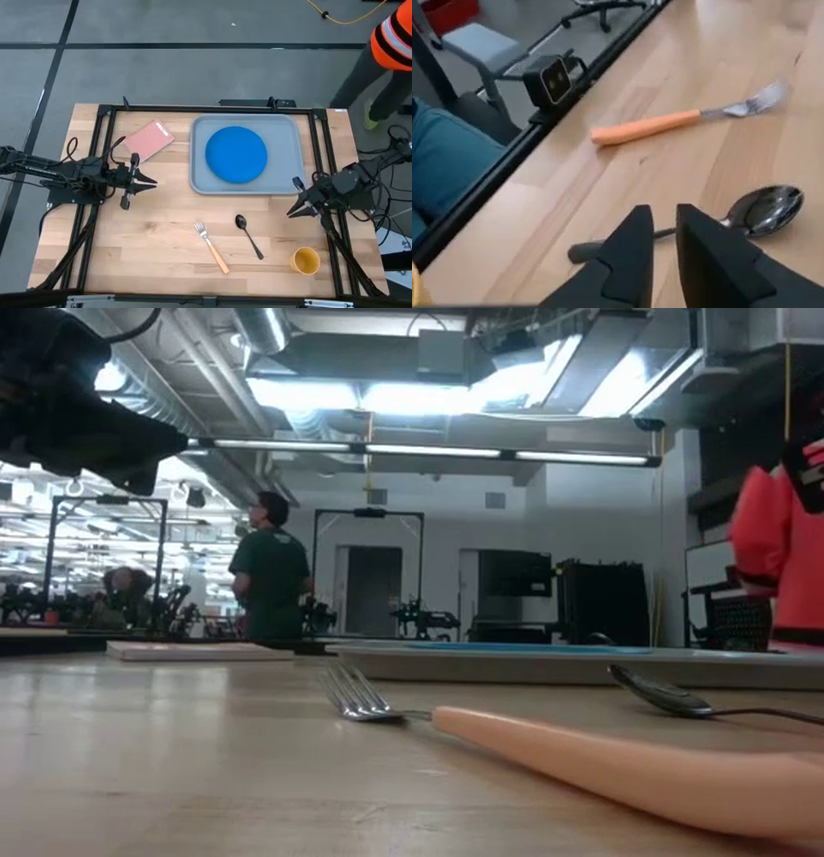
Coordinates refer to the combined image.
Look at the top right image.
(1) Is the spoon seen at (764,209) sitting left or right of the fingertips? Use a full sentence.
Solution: With respect to the fingers, the spoon seen at (764,209) is located on the right.
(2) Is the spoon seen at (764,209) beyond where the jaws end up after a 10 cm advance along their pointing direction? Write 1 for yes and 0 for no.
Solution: 1
